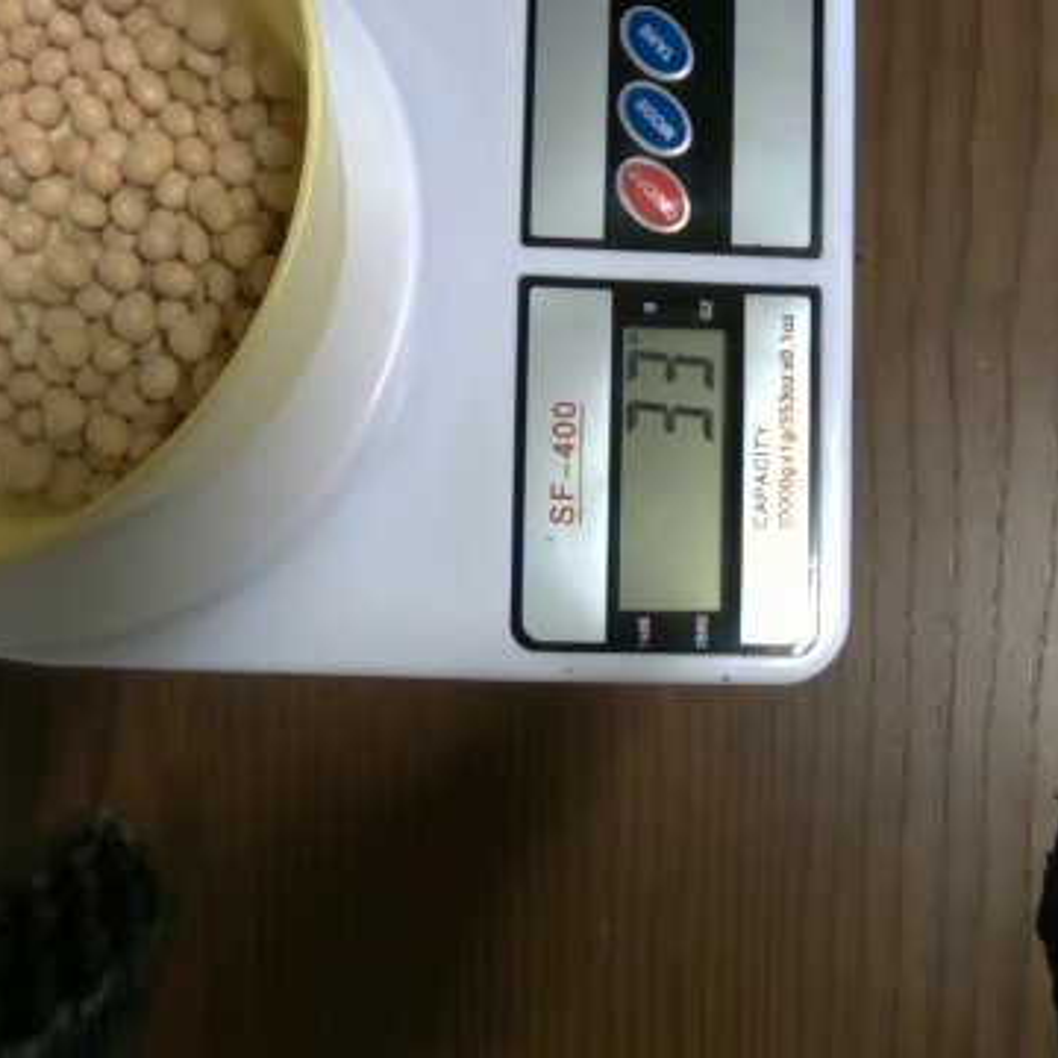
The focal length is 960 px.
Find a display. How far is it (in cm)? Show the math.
Position in the image: (671, 357)
Opposite edges: (669, 610), (677, 331)
Apparent span = sqrt((677 - 669)^2 + (610 - 331)^2) = 279 px
True span: about 5.1 cm
Depth = focal length * true span / apparent span = 960 * 5.1 / 279 = 17.5 cm
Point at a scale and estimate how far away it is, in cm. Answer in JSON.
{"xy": [533, 498], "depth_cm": 17.4}
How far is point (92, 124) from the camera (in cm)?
15.4
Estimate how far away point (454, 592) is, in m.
0.174
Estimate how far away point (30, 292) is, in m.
0.151
